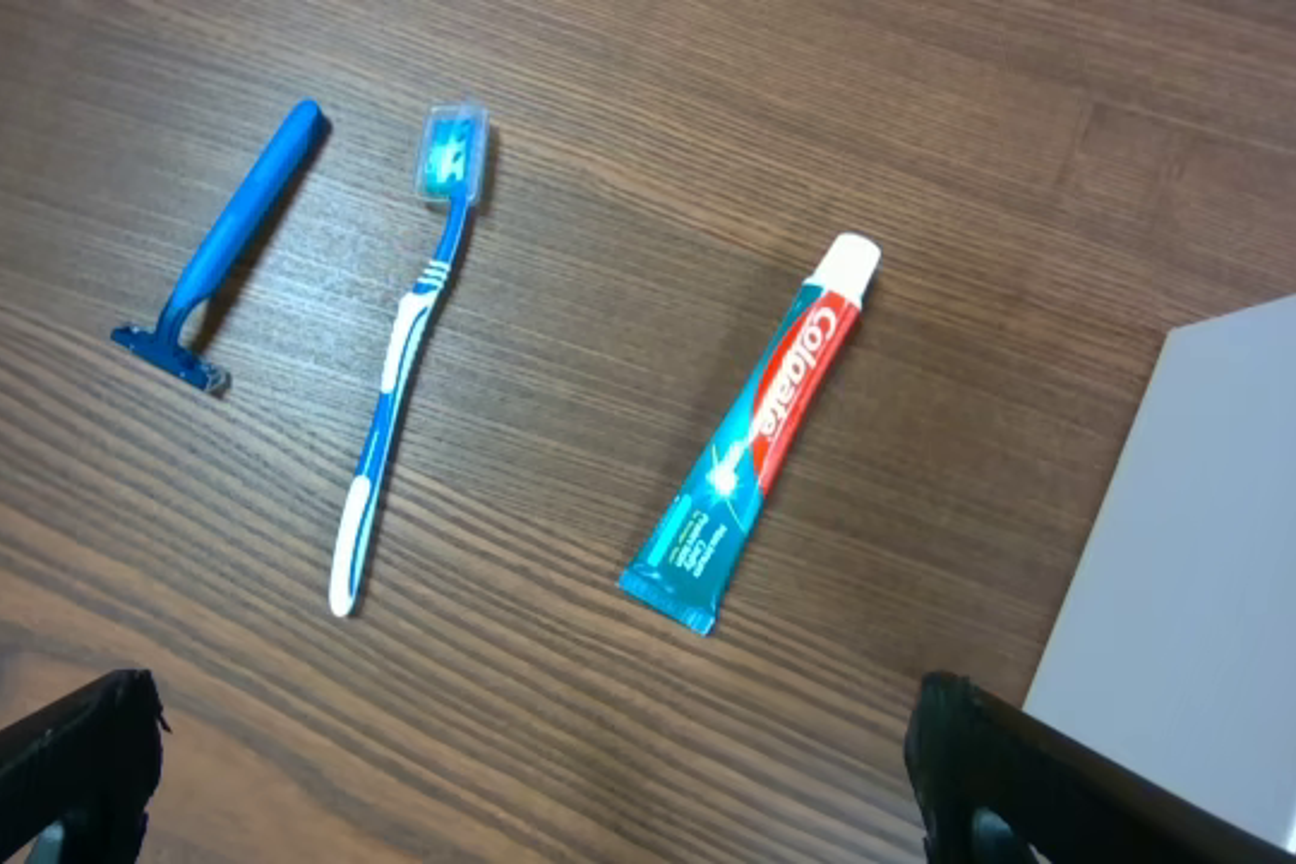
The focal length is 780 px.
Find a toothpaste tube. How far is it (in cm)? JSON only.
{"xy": [678, 572], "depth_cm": 26.4}
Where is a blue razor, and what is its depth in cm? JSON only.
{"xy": [150, 344], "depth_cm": 27.8}
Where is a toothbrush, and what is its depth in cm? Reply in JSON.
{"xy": [450, 166], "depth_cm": 27.4}
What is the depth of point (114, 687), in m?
0.09
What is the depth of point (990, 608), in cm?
26.7
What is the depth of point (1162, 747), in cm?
19.8
